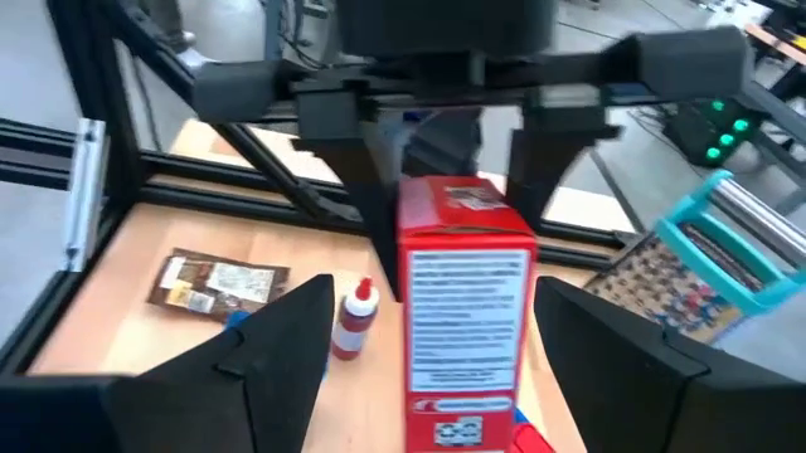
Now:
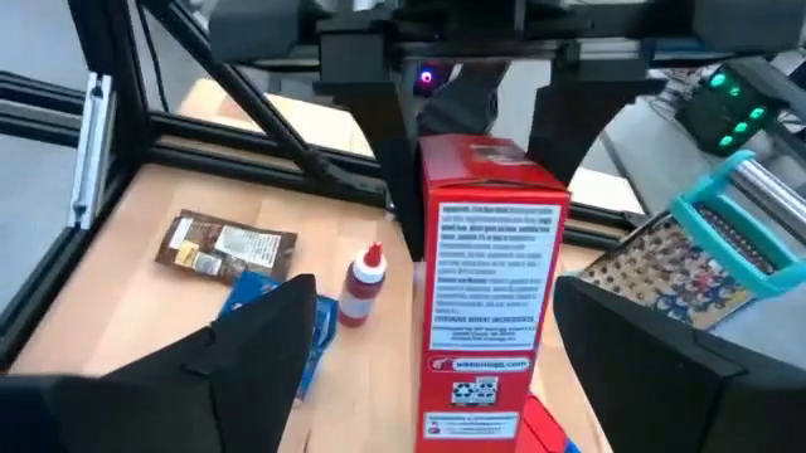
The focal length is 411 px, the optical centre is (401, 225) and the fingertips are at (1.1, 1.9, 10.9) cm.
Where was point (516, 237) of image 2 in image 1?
[487, 281]
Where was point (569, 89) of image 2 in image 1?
[535, 135]
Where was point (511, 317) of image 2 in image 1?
[489, 358]
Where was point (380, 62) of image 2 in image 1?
[353, 117]
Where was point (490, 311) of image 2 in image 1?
[467, 352]
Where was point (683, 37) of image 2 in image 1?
[634, 85]
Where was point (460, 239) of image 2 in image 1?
[433, 284]
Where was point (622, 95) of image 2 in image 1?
[581, 140]
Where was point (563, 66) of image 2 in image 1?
[529, 112]
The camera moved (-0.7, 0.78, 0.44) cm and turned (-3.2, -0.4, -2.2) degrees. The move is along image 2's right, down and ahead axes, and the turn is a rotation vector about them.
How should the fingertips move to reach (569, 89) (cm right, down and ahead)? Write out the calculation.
In image 1: (535, 135)
Lens distortion: small
With the camera's turn undone = (535, 135) rotated by (3.2, 0.4, 2.2) degrees = (544, 116)
Shift in y = 116 - 89 = 27 px
Pixels from centre = 116 - 225 = -109 px
Depth = (focal length * move down - pixels from centre * move ahead) / shift = (411 * 0.78 - (-109) * 0.44) / 27 = (320.58 - (-47.96)) / 27 = 368.54 / 27 = 13.6 cm
Right of the camera = (x - centre x) * depth / focal length = (569 - 401) * 13.6 / 411 = 5.6 cm
Down from the camera = (y - centre y) * depth / focal length = (89 - 225) * 13.6 / 411 = -4.5 cm
From the fingertips = (right, down, depth) - fingertips = (5.6, -4.5, 13.6) - (1.1, 1.9, 10.9) = (4.5, -6.4, 2.7) cm
Between the fingers? no
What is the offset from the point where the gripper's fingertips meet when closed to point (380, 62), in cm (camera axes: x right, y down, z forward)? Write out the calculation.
In image 1: (353, 117)
Lens distortion: small
With the camera's turn undone = (353, 117) rotated by (3.2, 0.4, 2.2) degrees = (360, 90)
Shift in y = 90 - 62 = 28 px
Pixels from centre = 90 - 225 = -135 px
Depth = (focal length * move down - pixels from centre * move ahead) / shift = (411 * 0.78 - (-135) * 0.44) / 28 = (320.58 - (-59.4)) / 28 = 379.98 / 28 = 13.6 cm
Right of the camera = (x - centre x) * depth / focal length = (380 - 401) * 13.6 / 411 = -0.7 cm
Down from the camera = (y - centre y) * depth / focal length = (62 - 225) * 13.6 / 411 = -5.4 cm
From the fingertips = (right, down, depth) - fingertips = (-0.7, -5.4, 13.6) - (1.1, 1.9, 10.9) = (-1.8, -7.3, 2.7) cm
Between the fingers? no
